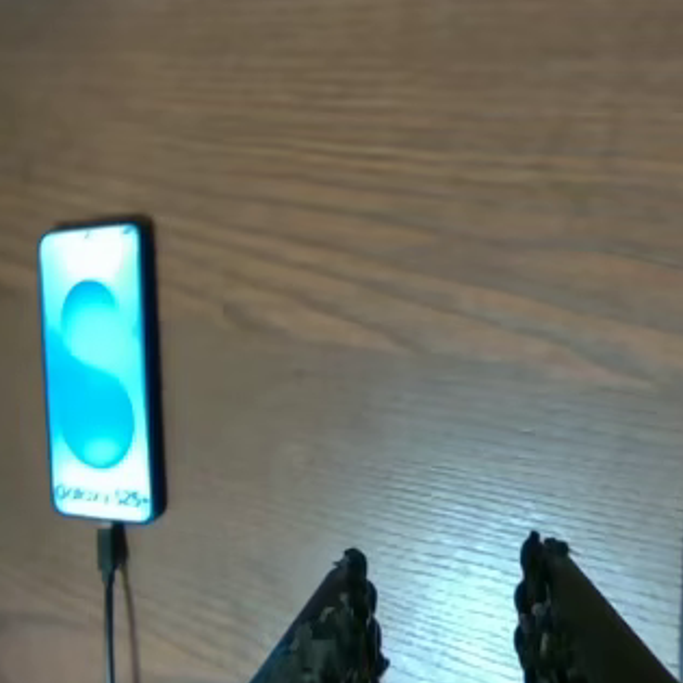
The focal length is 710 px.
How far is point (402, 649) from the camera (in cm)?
32.6
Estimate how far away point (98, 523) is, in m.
0.390
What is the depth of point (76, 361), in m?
0.379
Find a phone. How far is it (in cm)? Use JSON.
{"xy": [100, 356], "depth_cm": 37.2}
